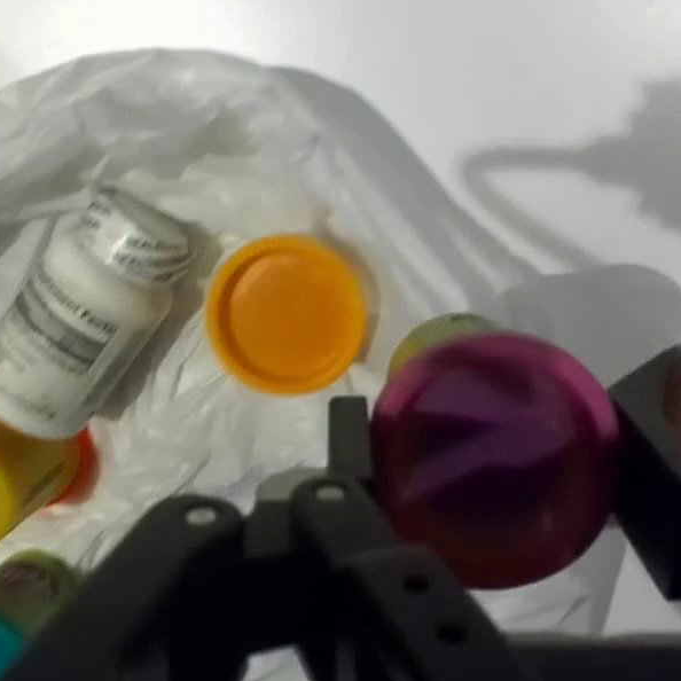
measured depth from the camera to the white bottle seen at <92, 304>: 10.9 in.
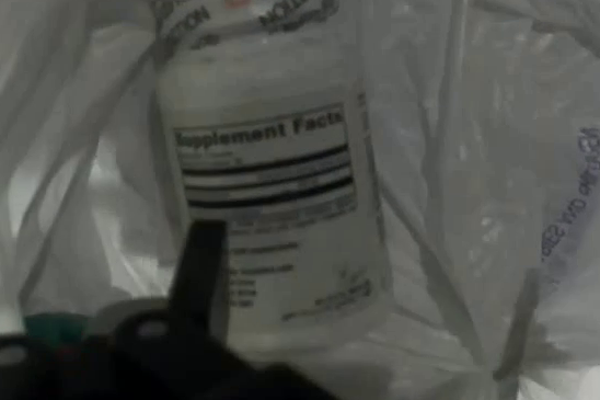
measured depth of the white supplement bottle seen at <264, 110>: 6.3 in.
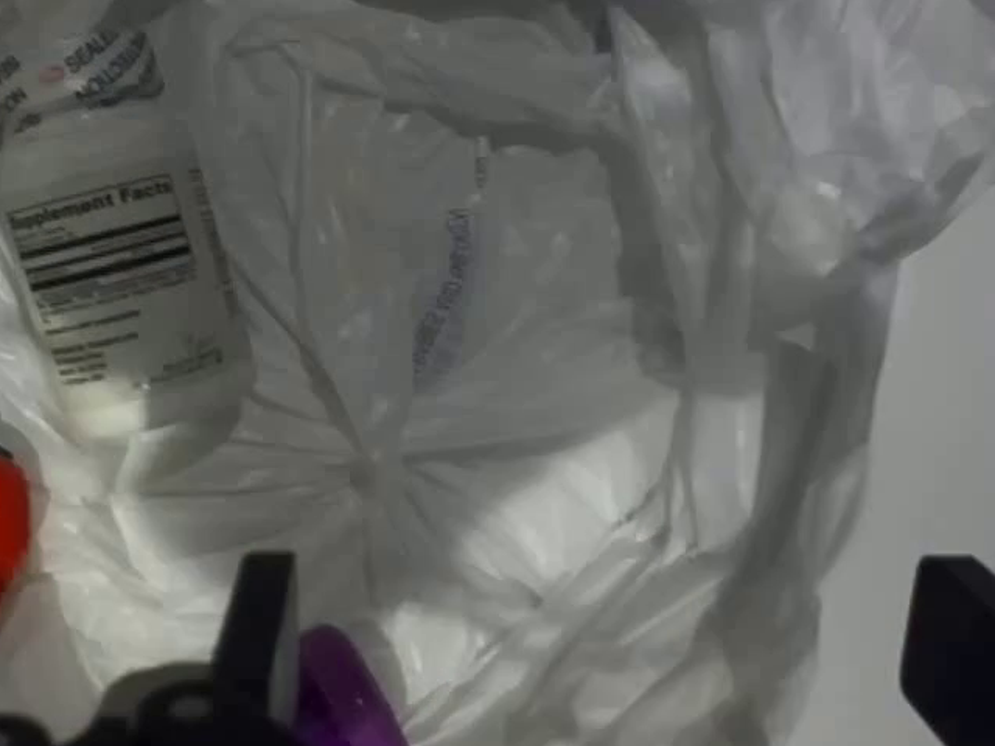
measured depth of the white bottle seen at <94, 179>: 9.3 in.
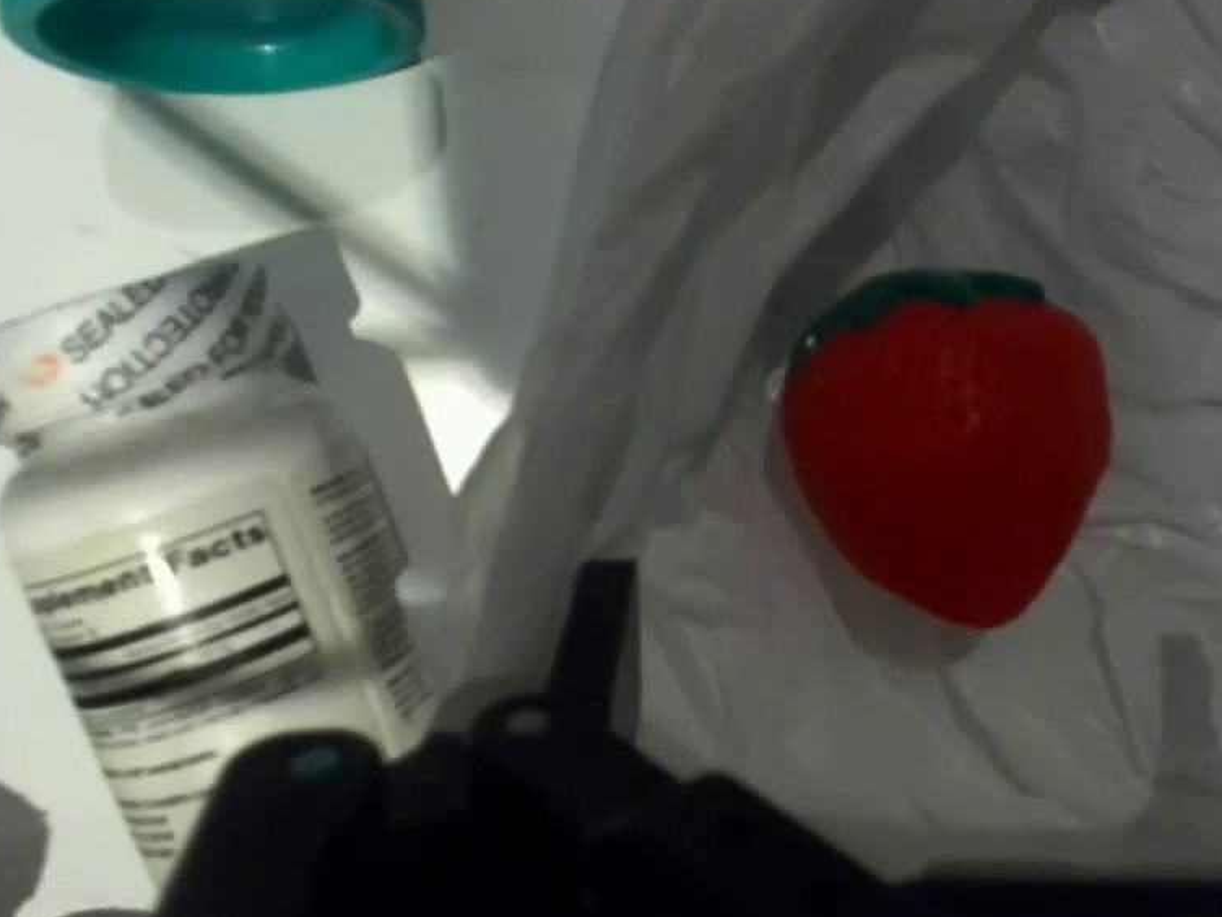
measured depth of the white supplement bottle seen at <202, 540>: 5.6 in.
